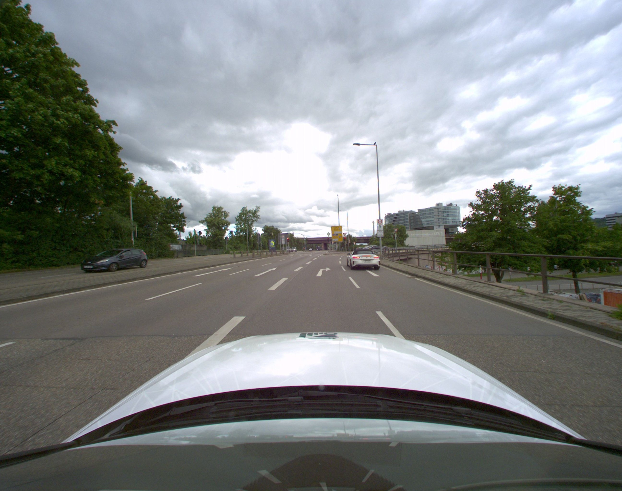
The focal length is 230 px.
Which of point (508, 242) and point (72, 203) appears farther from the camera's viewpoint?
point (508, 242)

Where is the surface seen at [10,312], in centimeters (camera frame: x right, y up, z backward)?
(-731, -163, -558)

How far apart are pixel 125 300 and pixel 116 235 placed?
69.8ft

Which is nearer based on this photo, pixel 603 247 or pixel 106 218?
pixel 106 218

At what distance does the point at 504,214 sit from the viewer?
24338mm

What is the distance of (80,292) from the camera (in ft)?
26.3

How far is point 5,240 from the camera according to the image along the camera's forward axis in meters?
14.3

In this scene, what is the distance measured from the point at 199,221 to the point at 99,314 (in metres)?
47.0

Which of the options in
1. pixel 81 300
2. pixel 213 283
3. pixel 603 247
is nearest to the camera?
pixel 81 300

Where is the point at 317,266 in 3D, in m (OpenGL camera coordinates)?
(0.17, -1.67, -17.54)

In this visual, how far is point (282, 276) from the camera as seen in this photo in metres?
11.5

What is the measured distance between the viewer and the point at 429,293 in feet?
24.0

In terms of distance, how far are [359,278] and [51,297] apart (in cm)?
1095

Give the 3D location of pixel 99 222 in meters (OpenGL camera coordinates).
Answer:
(-19.03, 1.85, -20.51)

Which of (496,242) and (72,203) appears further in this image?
(496,242)

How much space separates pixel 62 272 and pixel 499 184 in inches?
1483

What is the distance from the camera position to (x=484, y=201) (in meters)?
27.8

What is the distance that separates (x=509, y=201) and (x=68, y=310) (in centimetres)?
3206

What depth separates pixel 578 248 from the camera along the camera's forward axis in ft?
84.8

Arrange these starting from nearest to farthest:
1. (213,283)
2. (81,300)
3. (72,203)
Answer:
(81,300) < (213,283) < (72,203)

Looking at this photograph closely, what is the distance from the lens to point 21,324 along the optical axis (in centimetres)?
481

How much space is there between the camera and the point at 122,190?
17.9m

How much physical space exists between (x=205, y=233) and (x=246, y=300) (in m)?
46.3
